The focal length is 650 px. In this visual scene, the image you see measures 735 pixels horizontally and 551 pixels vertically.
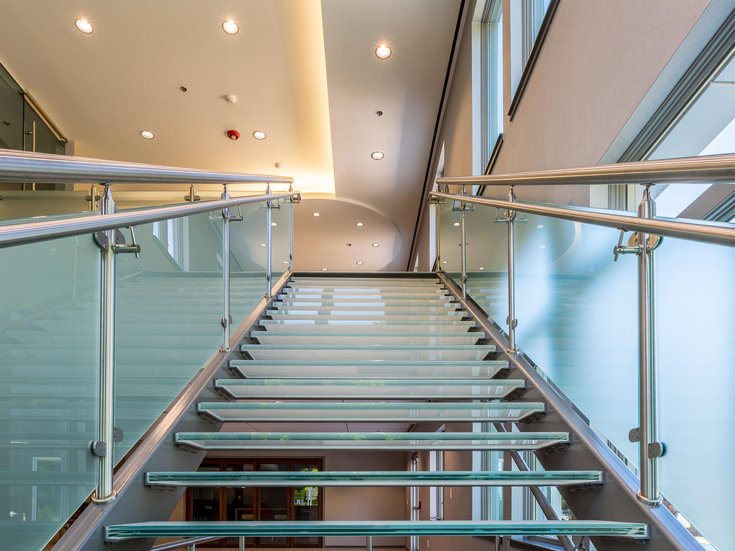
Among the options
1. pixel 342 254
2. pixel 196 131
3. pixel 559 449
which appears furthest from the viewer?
pixel 342 254

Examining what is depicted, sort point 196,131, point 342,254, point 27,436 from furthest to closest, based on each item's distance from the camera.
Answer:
point 342,254
point 196,131
point 27,436

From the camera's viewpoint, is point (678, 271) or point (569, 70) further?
point (569, 70)

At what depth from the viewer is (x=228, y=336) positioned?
3.20 m

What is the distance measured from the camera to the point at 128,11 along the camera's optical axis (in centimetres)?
690

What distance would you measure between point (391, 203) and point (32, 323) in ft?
36.5

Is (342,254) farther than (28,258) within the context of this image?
Yes

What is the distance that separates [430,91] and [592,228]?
6.53 metres

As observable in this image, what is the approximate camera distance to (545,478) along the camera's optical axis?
1.94 meters

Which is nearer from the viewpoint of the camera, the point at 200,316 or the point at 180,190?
the point at 200,316

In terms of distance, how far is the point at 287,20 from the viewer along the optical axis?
23.4 feet

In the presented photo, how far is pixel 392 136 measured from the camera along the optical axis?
9.51 metres

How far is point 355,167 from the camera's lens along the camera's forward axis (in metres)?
10.6

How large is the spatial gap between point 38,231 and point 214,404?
1541mm

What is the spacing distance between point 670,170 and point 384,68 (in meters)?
6.73

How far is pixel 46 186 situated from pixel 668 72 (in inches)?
340

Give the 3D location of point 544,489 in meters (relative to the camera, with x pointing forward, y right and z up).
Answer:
(3.69, 1.01, -1.23)

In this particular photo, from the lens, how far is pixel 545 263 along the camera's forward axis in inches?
107

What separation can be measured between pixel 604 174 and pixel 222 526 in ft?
4.25

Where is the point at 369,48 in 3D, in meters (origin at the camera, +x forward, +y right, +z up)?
(7.07, 0.02, 2.47)

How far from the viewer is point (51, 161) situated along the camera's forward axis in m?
1.22

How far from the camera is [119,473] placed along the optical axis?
1890mm

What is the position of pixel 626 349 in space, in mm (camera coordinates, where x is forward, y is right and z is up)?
(1849, 743, -212)
